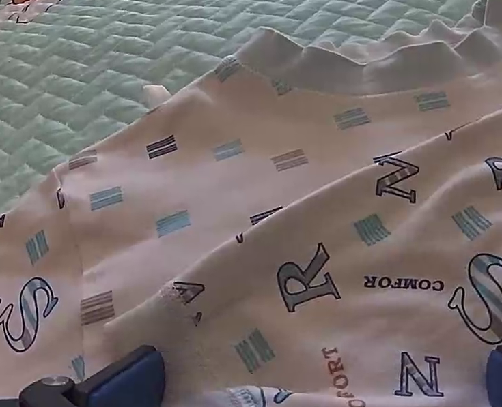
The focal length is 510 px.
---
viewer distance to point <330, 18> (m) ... 0.28
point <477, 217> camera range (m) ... 0.17
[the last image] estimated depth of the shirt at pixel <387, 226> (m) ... 0.17
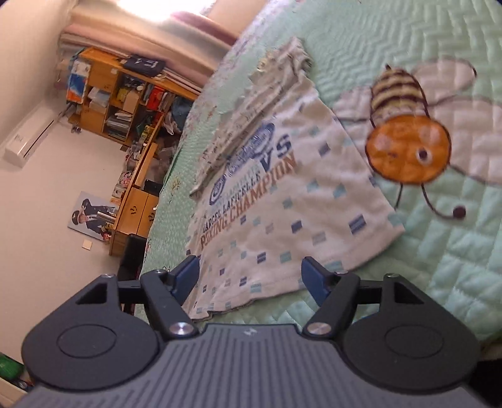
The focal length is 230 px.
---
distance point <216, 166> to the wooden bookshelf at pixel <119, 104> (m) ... 2.46
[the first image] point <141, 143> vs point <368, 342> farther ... point <141, 143>
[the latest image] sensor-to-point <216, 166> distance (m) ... 0.46
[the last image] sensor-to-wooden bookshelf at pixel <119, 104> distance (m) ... 2.17
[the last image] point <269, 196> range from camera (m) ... 0.25
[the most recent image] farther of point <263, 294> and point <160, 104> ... point <160, 104>
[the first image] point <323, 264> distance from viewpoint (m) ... 0.17
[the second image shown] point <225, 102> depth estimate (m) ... 0.70
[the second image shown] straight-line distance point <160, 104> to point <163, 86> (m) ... 0.21
